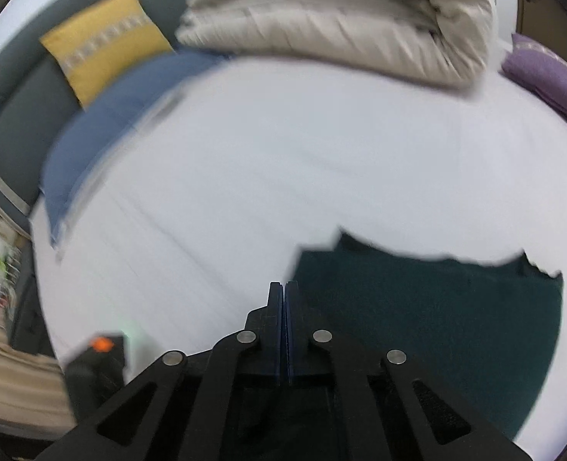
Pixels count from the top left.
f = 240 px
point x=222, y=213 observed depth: 259 mm
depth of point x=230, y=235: 243 mm
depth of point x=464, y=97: 264 mm
